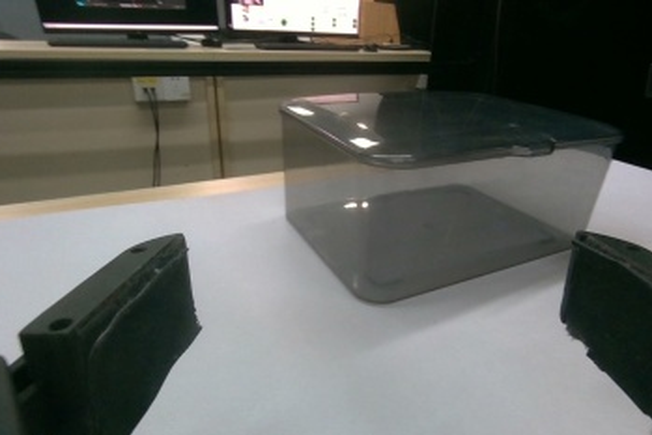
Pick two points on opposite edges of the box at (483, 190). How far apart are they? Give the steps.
Real span ≈ 25.7 cm
Opposite edges: (284, 204), (601, 183)
Span in pixels = √((601 − 284)² + (204 − 183)²) = 318 px
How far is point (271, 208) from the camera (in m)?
0.392
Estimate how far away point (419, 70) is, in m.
1.353
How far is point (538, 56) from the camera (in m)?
1.358
